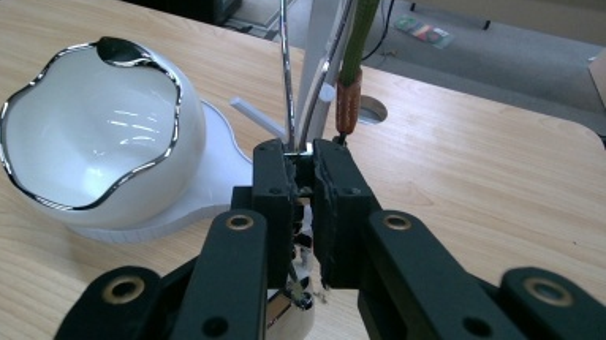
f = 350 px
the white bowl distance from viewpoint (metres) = 0.282
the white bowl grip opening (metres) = 0.119
